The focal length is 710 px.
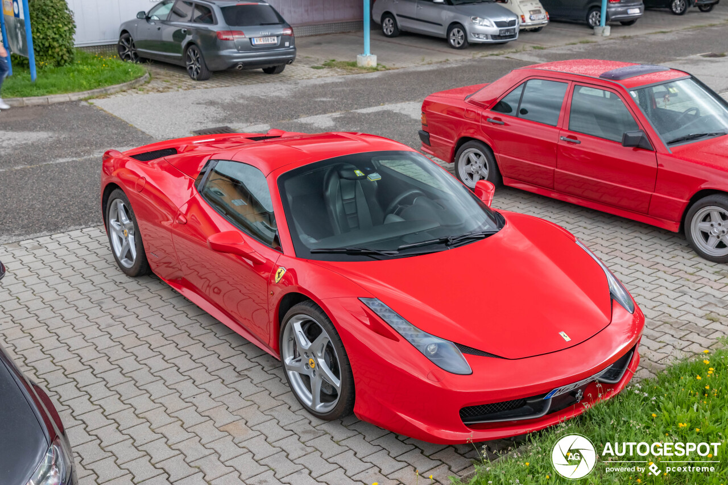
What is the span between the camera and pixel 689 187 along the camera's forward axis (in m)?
6.50

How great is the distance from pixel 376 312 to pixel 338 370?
1.61ft

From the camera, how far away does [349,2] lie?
22.5 meters

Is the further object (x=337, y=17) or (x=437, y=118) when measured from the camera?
(x=337, y=17)

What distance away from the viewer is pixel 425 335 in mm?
3744

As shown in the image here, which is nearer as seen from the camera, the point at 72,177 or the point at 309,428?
the point at 309,428

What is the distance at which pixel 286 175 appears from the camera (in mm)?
4688

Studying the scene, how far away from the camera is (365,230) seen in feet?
14.8

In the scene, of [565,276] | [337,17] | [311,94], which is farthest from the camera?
[337,17]

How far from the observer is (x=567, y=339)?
3854 millimetres

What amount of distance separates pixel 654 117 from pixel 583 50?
13423mm

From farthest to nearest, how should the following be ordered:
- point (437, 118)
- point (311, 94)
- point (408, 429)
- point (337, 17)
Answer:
point (337, 17) → point (311, 94) → point (437, 118) → point (408, 429)

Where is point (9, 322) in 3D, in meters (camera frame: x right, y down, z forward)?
(-2.74, 0.62, 5.53)

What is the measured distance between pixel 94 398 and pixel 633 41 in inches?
805

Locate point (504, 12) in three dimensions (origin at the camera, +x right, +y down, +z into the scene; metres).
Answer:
(3.84, -6.31, 19.55)

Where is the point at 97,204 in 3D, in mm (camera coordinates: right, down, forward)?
(-3008, -424, 8055)

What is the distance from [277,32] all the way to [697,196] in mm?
9992

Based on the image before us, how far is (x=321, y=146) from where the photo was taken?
501 cm

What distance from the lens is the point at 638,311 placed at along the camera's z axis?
439 centimetres

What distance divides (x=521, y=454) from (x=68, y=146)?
850 cm

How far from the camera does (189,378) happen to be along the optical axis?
4789 millimetres

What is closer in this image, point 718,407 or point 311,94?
point 718,407

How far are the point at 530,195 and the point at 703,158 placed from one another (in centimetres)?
221
